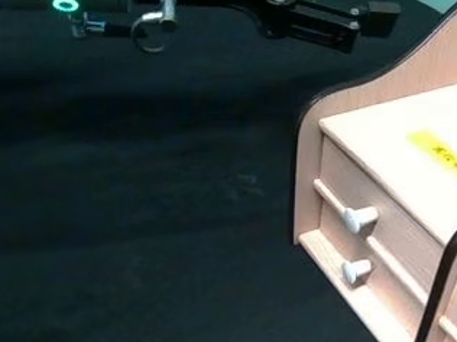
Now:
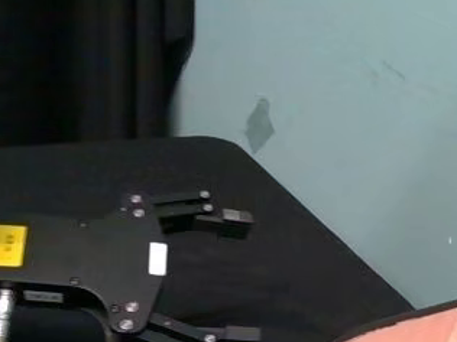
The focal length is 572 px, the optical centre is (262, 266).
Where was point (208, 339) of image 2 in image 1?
[353, 12]
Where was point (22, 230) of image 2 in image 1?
out of view
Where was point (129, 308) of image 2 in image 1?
out of view
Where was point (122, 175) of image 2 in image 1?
out of view
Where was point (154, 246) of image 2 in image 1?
out of view
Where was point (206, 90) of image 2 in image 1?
out of view
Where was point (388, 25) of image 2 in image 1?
out of view
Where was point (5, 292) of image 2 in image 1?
out of view
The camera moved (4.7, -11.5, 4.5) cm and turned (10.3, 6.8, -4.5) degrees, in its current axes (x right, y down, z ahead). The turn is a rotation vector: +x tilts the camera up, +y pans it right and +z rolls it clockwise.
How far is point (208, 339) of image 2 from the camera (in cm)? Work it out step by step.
In image 1: (353, 12)
Lens distortion: small
Without the rotation = (353, 12) rotated by (-10.3, -6.8, 4.5) degrees = (295, 134)
Shift in y = 134 − 339 = -205 px
Pixels from centre = 134 − 266 = -132 px
Depth = (focal length × move down − pixels from centre × move ahead) ÷ shift = (572 × (-11.5) − (-132) × 4.5) ÷ (-205) = (-6578 − (-594)) ÷ (-205) = -5984 ÷ (-205) = 29.2 cm
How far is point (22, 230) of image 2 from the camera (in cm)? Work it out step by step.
In image 1: out of view, so can't triangulate
Depth ≈ 29.0 cm
